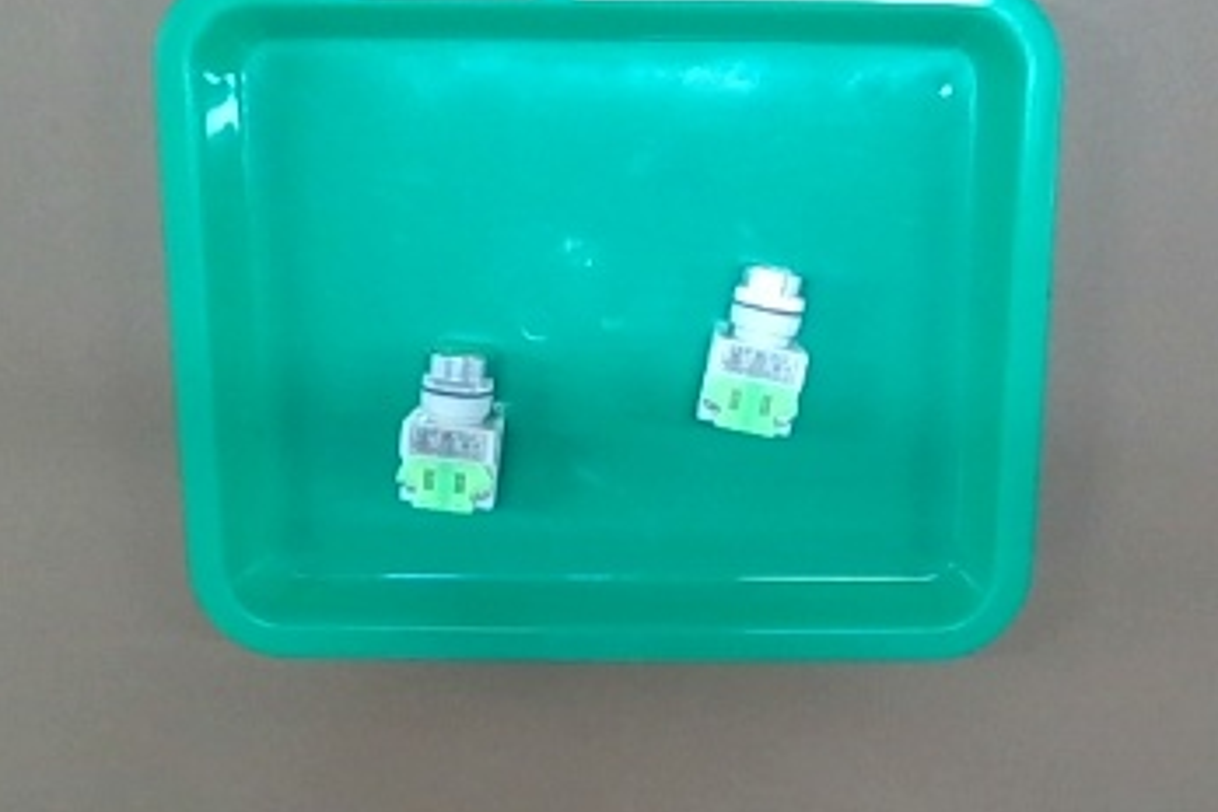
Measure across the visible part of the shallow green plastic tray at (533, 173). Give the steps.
True span ≈ 33.0 cm
Edge pixels: (173, 315), (1044, 315)
Span in pixels = 1044 − 173 = 871 px
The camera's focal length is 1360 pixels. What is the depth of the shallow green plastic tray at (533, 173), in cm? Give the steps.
Distance = focal length × true span ÷ span in pixels = 1360 × 33.0 ÷ 871 = 51.5 cm
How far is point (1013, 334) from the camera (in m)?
0.52
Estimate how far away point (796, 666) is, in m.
0.57
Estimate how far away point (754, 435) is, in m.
0.55
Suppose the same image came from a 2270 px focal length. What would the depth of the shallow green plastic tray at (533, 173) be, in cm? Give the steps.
Distance = focal length × true span ÷ span in pixels = 2270 × 33.0 ÷ 871 = 86.0 cm
